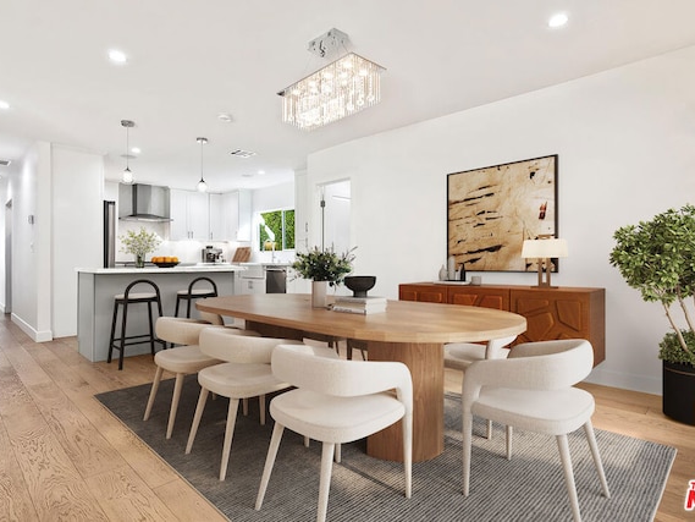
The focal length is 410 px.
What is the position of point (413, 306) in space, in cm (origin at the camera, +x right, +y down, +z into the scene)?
(42, 29, 258)

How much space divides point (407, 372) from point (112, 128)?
4.76 m

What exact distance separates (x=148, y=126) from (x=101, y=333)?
2333mm

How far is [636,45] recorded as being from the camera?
2920 millimetres

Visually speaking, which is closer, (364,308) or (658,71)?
(364,308)

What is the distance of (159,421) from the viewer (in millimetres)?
2613

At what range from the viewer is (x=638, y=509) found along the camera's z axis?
1.65 m

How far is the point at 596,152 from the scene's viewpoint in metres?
3.37

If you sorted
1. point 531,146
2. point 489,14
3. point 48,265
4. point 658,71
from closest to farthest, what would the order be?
point 489,14, point 658,71, point 531,146, point 48,265

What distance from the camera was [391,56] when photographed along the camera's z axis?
10.1 feet

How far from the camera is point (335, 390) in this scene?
55.9 inches

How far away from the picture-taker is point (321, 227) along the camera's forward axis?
600 centimetres

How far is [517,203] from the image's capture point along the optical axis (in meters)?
3.81

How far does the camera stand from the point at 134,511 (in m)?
1.67

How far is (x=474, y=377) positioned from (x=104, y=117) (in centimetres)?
460

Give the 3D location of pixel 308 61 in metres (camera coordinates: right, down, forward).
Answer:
(-0.30, -1.53, 3.15)

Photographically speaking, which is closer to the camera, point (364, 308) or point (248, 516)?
point (248, 516)

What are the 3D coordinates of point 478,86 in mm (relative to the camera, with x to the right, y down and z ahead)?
(1165, -1554, 3621)

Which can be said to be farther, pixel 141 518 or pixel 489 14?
pixel 489 14

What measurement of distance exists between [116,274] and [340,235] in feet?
9.90

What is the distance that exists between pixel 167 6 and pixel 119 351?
3.45 m

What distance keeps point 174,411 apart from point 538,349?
1979mm

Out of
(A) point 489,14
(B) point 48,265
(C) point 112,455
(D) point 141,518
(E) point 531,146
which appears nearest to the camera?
(D) point 141,518
